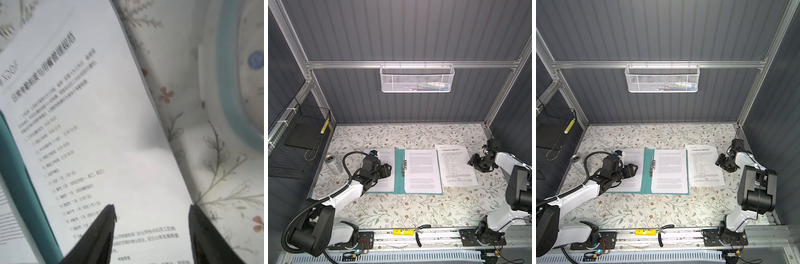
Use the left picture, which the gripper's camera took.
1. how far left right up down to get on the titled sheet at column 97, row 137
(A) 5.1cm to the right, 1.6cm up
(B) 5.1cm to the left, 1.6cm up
B
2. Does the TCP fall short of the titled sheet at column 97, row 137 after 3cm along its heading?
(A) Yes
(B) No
A
